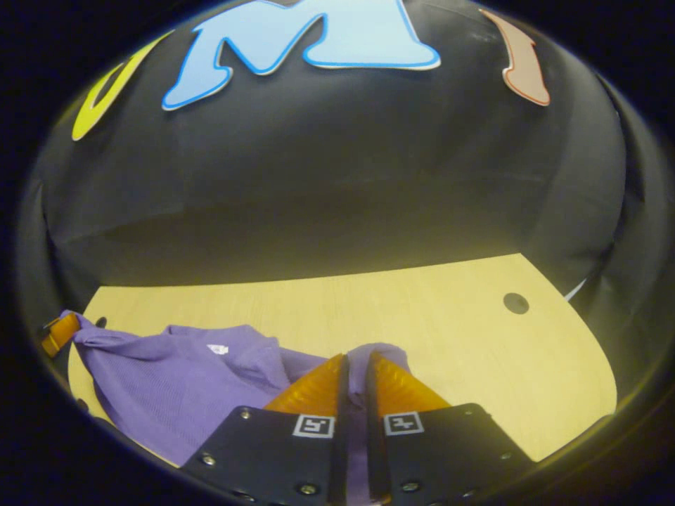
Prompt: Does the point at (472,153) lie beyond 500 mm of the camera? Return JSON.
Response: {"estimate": false}

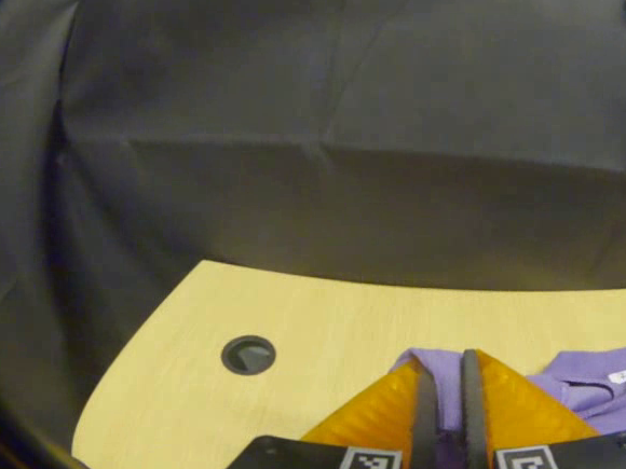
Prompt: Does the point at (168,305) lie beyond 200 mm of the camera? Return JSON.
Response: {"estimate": true}

